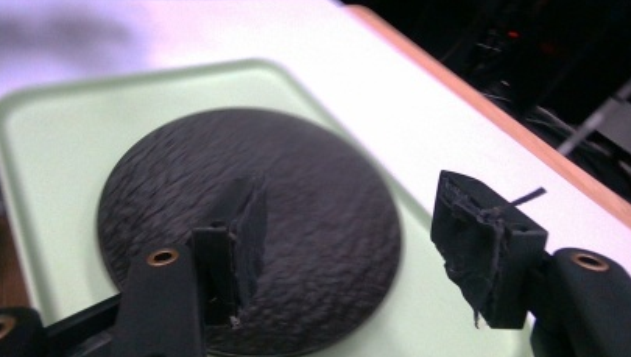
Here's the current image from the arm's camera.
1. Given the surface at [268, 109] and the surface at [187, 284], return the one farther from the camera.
surface at [268, 109]
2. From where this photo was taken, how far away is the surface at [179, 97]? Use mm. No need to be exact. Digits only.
339
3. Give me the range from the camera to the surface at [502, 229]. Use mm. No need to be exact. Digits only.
71
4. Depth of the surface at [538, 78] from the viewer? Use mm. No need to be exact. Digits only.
1601
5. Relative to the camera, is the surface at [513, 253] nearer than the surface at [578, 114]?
Yes
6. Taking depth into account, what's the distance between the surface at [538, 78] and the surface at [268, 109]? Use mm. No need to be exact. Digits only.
1716
